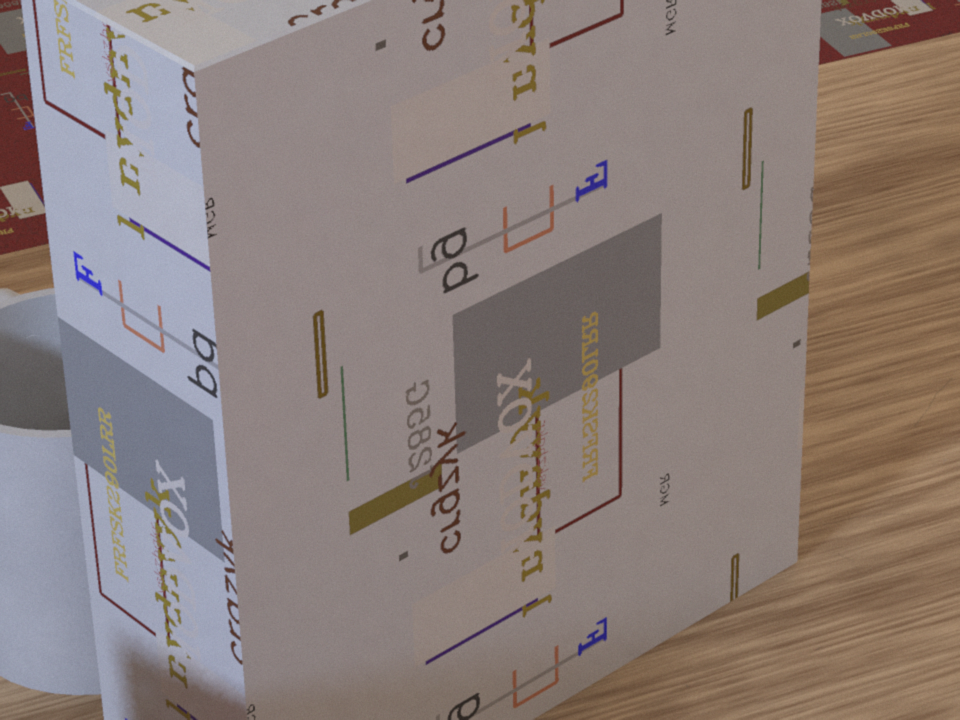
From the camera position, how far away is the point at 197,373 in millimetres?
624

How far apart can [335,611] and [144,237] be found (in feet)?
0.339

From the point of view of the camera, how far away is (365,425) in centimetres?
65.4

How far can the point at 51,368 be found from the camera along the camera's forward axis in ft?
2.543

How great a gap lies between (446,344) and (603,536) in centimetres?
8.9

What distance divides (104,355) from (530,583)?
4.91 inches

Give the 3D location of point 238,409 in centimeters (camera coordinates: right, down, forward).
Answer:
(-5.0, 1.0, 62.5)

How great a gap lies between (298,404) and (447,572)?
7.5 cm

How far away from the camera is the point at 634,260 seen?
69.4 centimetres

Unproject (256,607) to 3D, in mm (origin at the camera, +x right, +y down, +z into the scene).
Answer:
(-48, 53, 654)

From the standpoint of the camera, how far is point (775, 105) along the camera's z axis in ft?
2.318

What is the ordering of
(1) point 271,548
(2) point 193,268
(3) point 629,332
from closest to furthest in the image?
(2) point 193,268 → (1) point 271,548 → (3) point 629,332

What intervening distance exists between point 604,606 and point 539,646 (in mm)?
22

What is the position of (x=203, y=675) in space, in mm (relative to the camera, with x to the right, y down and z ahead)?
(-61, 70, 675)

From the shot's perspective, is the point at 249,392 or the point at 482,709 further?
the point at 482,709

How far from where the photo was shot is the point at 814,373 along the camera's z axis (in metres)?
0.866

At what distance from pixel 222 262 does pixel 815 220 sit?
368 mm

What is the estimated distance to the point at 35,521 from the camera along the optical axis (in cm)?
72.4

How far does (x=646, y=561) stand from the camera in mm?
745

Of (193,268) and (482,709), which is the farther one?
(482,709)

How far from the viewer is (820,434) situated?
2.758 ft

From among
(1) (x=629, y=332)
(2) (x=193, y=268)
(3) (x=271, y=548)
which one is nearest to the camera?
(2) (x=193, y=268)

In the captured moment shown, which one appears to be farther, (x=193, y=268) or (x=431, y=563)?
(x=431, y=563)
